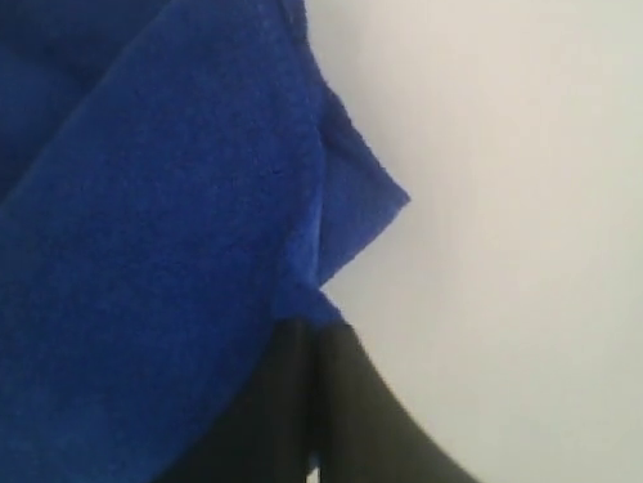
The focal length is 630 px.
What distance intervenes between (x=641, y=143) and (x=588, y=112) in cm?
2.0

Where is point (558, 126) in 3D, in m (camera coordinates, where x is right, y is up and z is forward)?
(0.079, 0.038, 0.211)

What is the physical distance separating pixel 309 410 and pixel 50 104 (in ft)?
0.425

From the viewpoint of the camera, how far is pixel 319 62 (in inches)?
8.28

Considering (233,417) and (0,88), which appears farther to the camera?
(0,88)

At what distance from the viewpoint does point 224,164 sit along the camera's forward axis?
151 mm

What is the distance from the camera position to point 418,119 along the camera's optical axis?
211mm

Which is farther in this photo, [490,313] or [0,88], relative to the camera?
[490,313]

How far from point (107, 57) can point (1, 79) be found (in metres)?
0.031

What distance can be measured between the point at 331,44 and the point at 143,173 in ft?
0.289

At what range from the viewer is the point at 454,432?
0.703ft

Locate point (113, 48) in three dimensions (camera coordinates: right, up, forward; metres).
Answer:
(-0.060, 0.056, 0.181)

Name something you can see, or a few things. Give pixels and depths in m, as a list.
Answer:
- towel (108,255): 0.155 m

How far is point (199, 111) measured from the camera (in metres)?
0.153

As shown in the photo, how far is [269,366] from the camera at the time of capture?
9.7 centimetres

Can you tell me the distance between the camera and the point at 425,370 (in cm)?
21.4

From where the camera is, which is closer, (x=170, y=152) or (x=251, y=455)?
(x=251, y=455)

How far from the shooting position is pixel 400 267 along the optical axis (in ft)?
0.698
